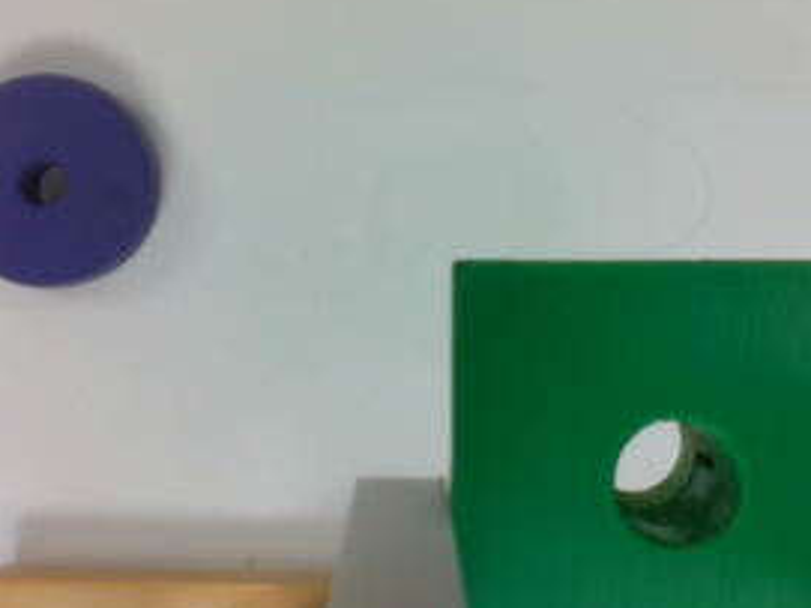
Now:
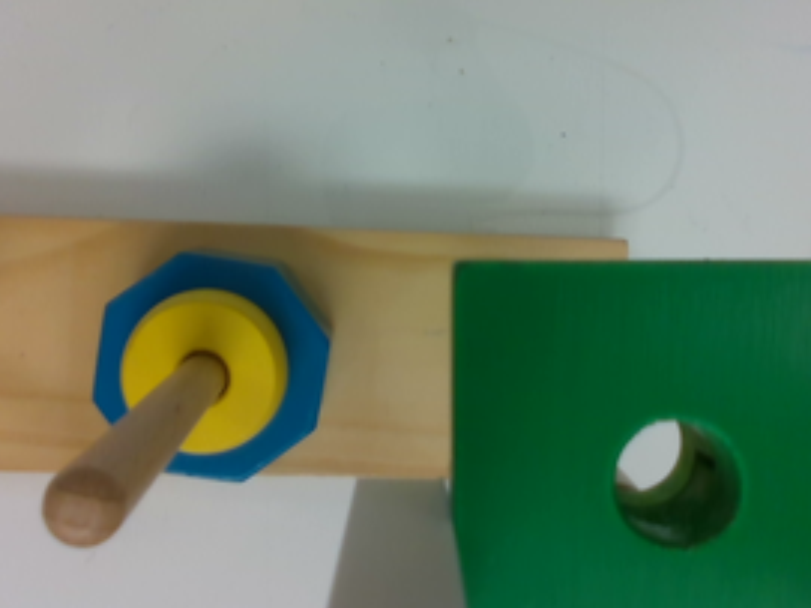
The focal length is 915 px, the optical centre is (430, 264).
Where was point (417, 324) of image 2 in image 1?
out of view
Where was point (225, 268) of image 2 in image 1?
out of view
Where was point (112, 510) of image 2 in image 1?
out of view
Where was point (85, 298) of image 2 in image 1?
out of view
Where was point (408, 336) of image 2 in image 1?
out of view
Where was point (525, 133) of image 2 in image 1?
hidden
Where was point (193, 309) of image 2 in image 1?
out of view
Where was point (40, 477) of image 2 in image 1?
out of view
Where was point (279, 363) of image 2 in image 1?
out of view
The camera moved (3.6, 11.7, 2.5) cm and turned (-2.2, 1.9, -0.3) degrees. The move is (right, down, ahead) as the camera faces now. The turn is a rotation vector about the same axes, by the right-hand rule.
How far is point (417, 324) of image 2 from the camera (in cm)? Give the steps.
Same point in image 1: out of view, so can't triangulate
Depth ~ 31.9 cm
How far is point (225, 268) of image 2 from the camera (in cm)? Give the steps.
Same point in image 1: out of view, so can't triangulate
Depth ~ 28.5 cm
